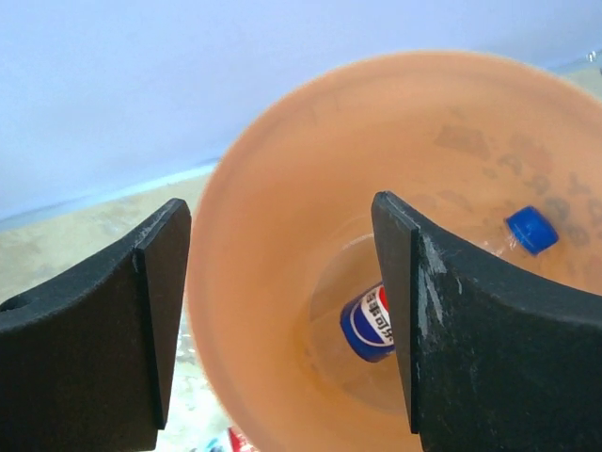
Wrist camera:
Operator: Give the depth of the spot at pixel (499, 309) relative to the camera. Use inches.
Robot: Its depth is about 2.6 inches.
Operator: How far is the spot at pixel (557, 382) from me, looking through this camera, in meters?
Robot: Maybe 0.057 meters.
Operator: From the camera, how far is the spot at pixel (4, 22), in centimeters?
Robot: That's 25.8 centimeters.
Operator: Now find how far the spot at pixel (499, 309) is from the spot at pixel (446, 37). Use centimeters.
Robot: That's roughly 33.0 centimeters.
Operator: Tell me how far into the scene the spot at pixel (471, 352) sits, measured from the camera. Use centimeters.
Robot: 7.5 centimeters.
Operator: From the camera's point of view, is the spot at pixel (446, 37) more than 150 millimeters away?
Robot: Yes
